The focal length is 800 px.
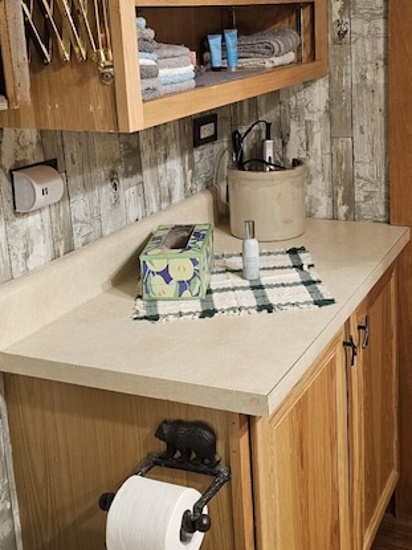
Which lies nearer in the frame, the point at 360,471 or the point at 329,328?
the point at 329,328

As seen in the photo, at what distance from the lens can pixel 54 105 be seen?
1.41 metres

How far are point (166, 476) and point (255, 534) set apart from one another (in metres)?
0.19

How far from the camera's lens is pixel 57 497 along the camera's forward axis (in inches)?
65.1

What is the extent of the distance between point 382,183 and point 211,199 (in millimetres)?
481

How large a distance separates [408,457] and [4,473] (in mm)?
1198

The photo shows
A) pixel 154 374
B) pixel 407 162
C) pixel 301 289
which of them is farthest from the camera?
pixel 407 162

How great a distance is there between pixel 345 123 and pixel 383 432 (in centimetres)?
84

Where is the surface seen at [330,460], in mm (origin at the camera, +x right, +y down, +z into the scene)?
(267, 392, 1745)

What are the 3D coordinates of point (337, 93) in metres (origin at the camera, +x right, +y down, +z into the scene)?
(0.37, -0.51, 2.20)

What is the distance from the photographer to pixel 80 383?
59.0 inches

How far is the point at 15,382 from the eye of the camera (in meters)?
1.62

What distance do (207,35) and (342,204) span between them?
2.02 ft

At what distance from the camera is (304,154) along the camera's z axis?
230 centimetres

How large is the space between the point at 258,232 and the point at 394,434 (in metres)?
0.69

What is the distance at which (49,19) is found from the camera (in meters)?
1.33

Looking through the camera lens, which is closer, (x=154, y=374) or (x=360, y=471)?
(x=154, y=374)

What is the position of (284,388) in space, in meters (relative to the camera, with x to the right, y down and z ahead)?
(0.13, 0.19, 1.38)

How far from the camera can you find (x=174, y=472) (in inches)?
58.8

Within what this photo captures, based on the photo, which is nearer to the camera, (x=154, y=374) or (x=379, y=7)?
(x=154, y=374)

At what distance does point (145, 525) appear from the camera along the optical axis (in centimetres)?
137

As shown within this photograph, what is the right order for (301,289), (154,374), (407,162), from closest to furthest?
(154,374)
(301,289)
(407,162)

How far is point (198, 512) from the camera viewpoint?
1366 millimetres
